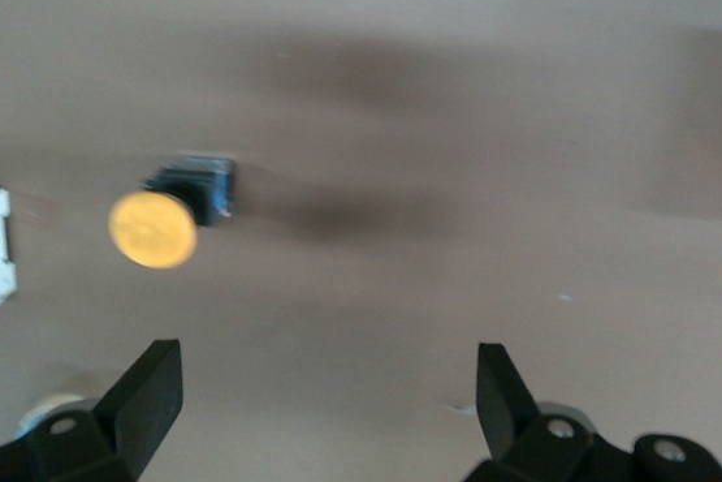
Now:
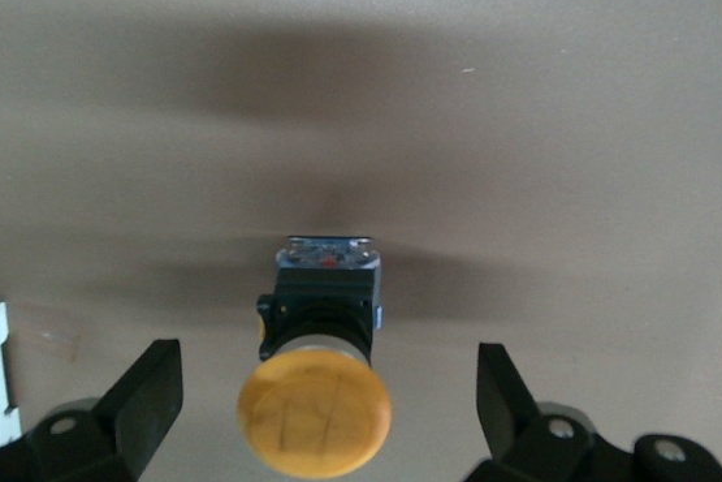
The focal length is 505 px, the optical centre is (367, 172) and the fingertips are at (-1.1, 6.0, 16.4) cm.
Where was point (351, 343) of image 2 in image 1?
[183, 201]
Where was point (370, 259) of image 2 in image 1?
[222, 169]
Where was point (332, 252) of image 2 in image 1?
[200, 164]
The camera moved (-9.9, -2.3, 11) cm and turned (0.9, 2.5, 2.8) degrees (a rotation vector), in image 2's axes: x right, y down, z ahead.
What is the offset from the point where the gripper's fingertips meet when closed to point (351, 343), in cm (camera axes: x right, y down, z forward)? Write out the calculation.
Same point in image 1: (183, 201)
Lens distortion: small
With the camera's turn undone = (183, 201) rotated by (-0.9, -2.5, -2.8) degrees = (159, 219)
Shift in x = 159 - 351 = -192 px
Pixels from centre = 159 - 367 = -208 px
Depth = (focal length * move right - pixels from centre * move ahead) / shift = (505 * (-9.9) - (-208) * 11) / (-192) = (-4999.5 - (-2288)) / (-192) = -2711.5 / (-192) = 14.1 cm
Right of the camera = (x - centre x) * depth / focal length = (351 - 367) * 14.1 / 505 = -0.4 cm
Down from the camera = (y - centre y) * depth / focal length = (343 - 172) * 14.1 / 505 = 4.8 cm
From the fingertips = (right, down, depth) - fingertips = (-0.4, 4.8, 14.1) - (-1.1, 6.0, 16.4) = (0.7, -1.2, -2.3) cm
Between the fingers? maybe
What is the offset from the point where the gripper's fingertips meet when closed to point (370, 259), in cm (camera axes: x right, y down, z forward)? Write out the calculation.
Same point in image 1: (222, 169)
Lens distortion: small
With the camera's turn undone = (222, 169) rotated by (-0.9, -2.5, -2.8) degrees = (198, 185)
Shift in x = 198 - 370 = -172 px
Pixels from centre = 198 - 367 = -169 px
Depth = (focal length * move right - pixels from centre * move ahead) / shift = (505 * (-9.9) - (-169) * 11) / (-172) = (-4999.5 - (-1859)) / (-172) = -3140.5 / (-172) = 18.3 cm
Right of the camera = (x - centre x) * depth / focal length = (370 - 367) * 18.3 / 505 = 0.1 cm
Down from the camera = (y - centre y) * depth / focal length = (259 - 172) * 18.3 / 505 = 3.2 cm
From the fingertips = (right, down, depth) - fingertips = (0.1, 3.2, 18.3) - (-1.1, 6.0, 16.4) = (1.2, -2.8, 1.9) cm
Between the fingers? no
